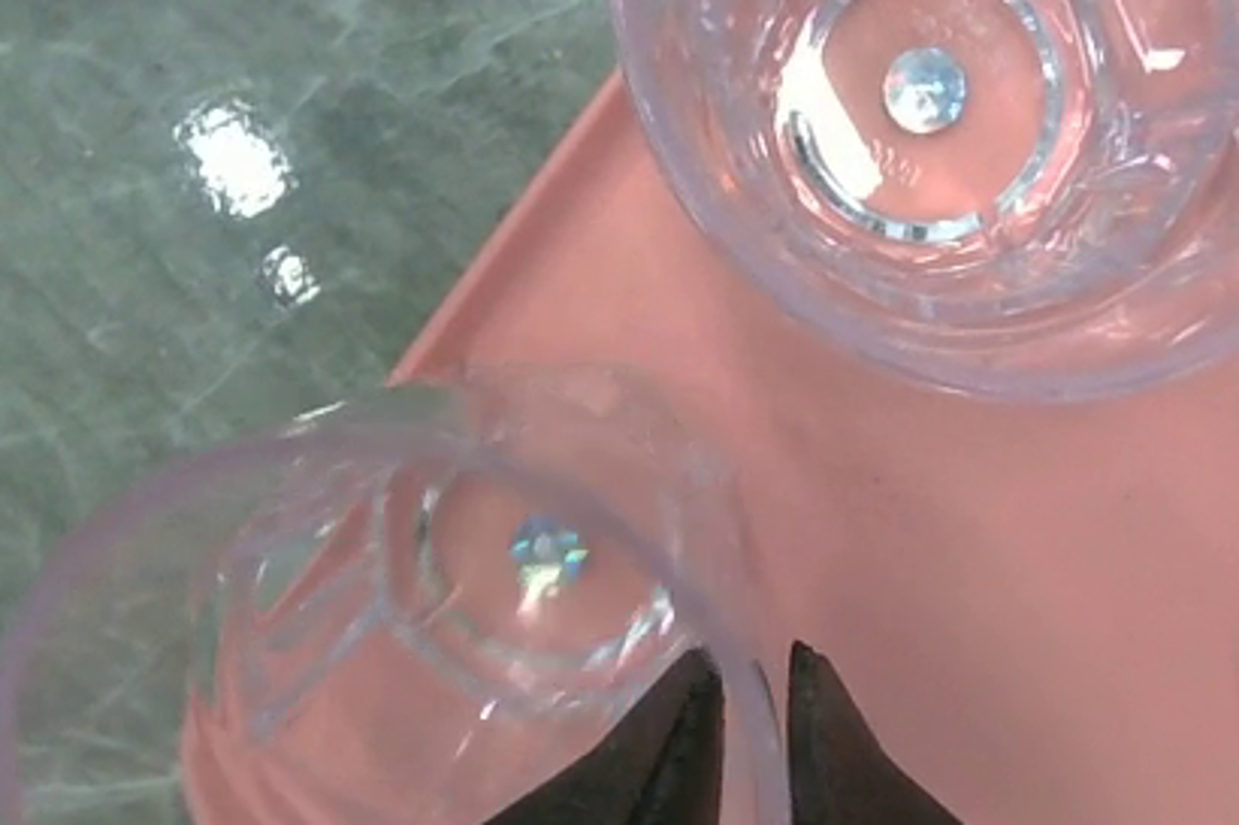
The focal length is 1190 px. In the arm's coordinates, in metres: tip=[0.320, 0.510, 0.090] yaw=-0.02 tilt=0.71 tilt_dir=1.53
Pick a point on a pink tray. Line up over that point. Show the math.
Pink tray: at (1050, 590)
Going straight down, the gripper lands at: (759, 575)
Offset right in the picture ≈ 0.052 m
Offset up in the picture ≈ -0.003 m
Picture right, in the arm's axes = (cos(yaw), sin(yaw)) = (cos(-0.02), sin(-0.02)) = (1.000, -0.020)
Picture up, in the arm's axes = (-sin(yaw), cos(yaw)) = (0.020, 1.000)
Move = offset right * picture right + offset up * picture up = 0.052 * (1.000, -0.020) + (-0.003) * (0.020, 1.000) = (0.052, -0.004) m
Target = tip + move = (0.320, 0.510) + (0.052, -0.004) = (0.372, 0.506) m
Length of the move = sqrt(0.052^2 + (-0.004)^2) = 0.052 m
Lined up already (within 0.02 m)? 0.052 >= 0.02, so no
